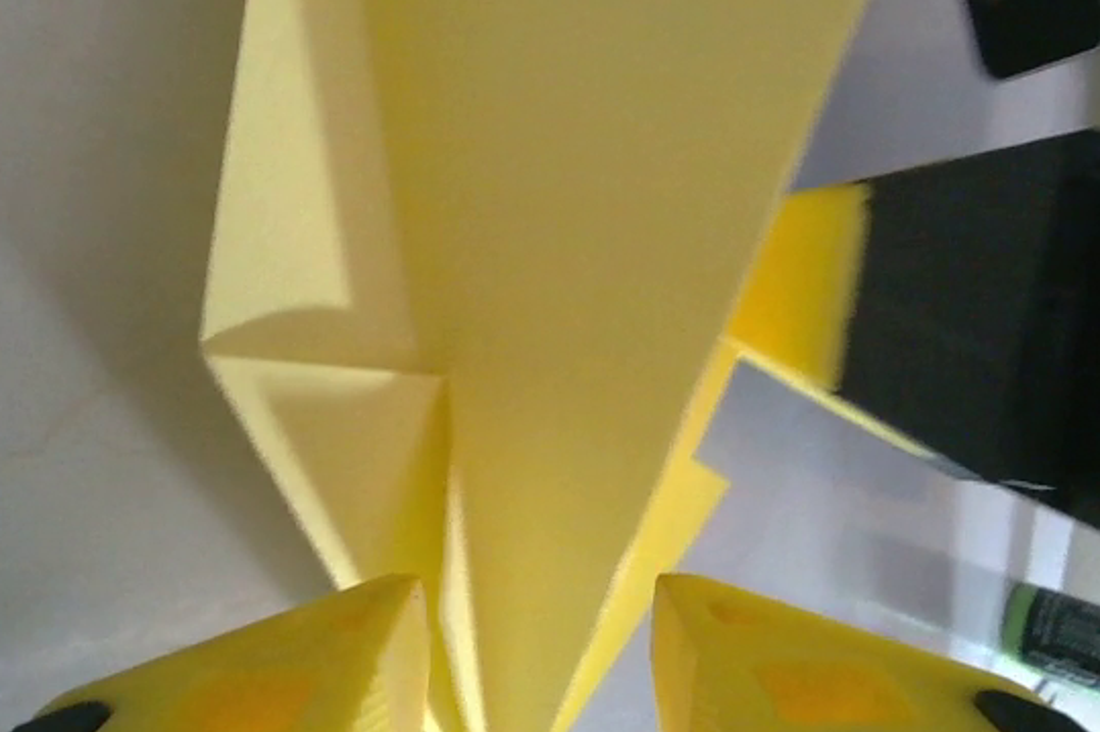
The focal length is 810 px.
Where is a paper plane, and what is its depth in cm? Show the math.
Position in the image: (566, 198)
Opposite edges: (226, 149), (726, 327)
Apparent size = √((726 - 226)² + (327 - 149)²) = 531 px
Real size ≈ 6.8 cm
Distance = focal length · real size / apparent size = 810 · 6.8 / 531 = 10.4 cm
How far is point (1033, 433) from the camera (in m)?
0.134
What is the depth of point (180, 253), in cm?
10.3
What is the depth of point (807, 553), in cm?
25.3
